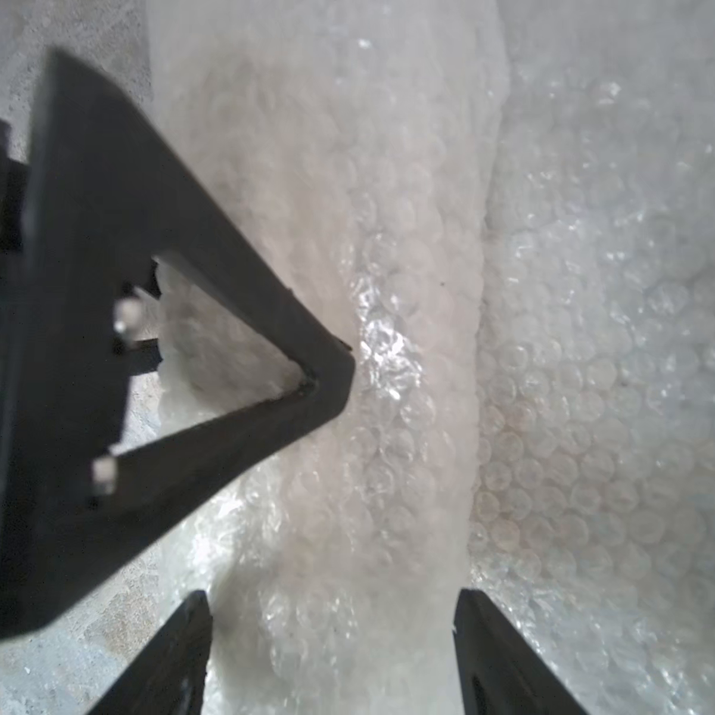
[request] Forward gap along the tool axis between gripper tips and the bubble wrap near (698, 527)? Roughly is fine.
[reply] 3 cm
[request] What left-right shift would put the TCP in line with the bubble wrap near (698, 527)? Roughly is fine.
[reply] right: 12 cm
